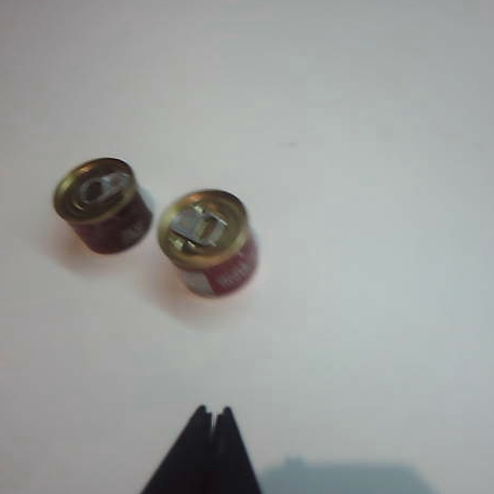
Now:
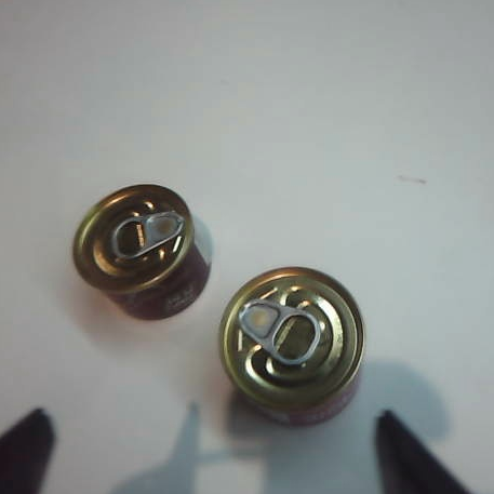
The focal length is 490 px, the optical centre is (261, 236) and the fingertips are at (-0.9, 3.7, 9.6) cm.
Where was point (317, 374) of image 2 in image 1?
[222, 247]
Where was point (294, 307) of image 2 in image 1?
[207, 214]
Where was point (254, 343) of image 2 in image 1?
[182, 237]
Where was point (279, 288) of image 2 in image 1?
[198, 205]
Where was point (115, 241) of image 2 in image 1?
[82, 194]
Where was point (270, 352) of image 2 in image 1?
[193, 240]
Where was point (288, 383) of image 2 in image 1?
[203, 255]
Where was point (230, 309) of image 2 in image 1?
[164, 217]
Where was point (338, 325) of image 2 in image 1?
[235, 221]
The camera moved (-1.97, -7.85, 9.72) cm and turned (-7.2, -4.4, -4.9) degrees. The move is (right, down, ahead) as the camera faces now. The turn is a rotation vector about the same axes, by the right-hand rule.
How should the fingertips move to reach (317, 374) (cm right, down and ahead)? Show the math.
In image 1: (222, 247)
Lens distortion: small
Without the rotation = (222, 247) rotated by (7.2, 4.4, 4.9) degrees = (261, 184)
Parallax in y = 184 - 374 = -190 px
Pixels from centre = 184 - 236 = -52 px
Depth = (focal length × move down - pixels from centre × move ahead) / parallax = (490 × (-7.85) - (-52) × 9.72) / (-190) = (-3846.5 - (-505.44)) / (-190) = -3341.06 / (-190) = 17.6 cm
Right of the camera = (x - centre x) × depth / focal length = (317 - 261) × 17.6 / 490 = 2.0 cm
Down from the camera = (y - centre y) × depth / focal length = (374 - 236) × 17.6 / 490 = 5.0 cm
From the fingertips = (right, down, depth) - fingertips = (2.0, 5.0, 17.6) - (-0.9, 3.7, 9.6) = (2.9, 1.3, 8.0) cm
Between the fingers? no
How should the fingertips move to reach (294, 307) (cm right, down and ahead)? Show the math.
In image 1: (207, 214)
Lens distortion: small
Without the rotation = (207, 214) rotated by (7.2, 4.4, 4.9) degrees = (249, 149)
Parallax in y = 149 - 307 = -158 px
Pixels from centre = 149 - 236 = -87 px
Depth = (focal length × move down - pixels from centre × move ahead) / parallax = (490 × (-7.85) - (-87) × 9.72) / (-158) = (-3846.5 - (-845.64)) / (-158) = -3000.86 / (-158) = 19.0 cm
Right of the camera = (x - centre x) × depth / focal length = (294 - 261) × 19.0 / 490 = 1.3 cm
Down from the camera = (y - centre y) × depth / focal length = (307 - 236) × 19.0 / 490 = 2.8 cm
From the fingertips = (right, down, depth) - fingertips = (1.3, 2.8, 19.0) - (-0.9, 3.7, 9.6) = (2.2, -0.9, 9.4) cm
Between the fingers? no
